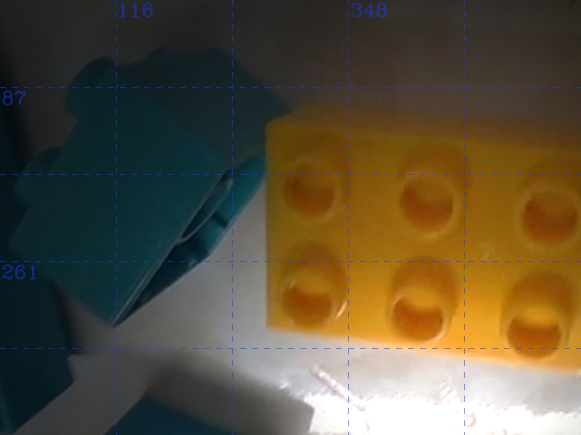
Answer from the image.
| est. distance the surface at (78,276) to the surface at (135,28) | 1.7 inches. |
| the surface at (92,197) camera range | 4.2 inches. |
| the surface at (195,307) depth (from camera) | 5.7 inches. |
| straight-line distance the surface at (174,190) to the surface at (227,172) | 0.3 inches. |
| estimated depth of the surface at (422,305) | 4.2 inches. |
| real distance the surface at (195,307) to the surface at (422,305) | 2.0 inches. |
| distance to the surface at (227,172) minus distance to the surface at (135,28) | -1.2 inches. |
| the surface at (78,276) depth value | 4.4 inches. |
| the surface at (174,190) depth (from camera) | 4.0 inches. |
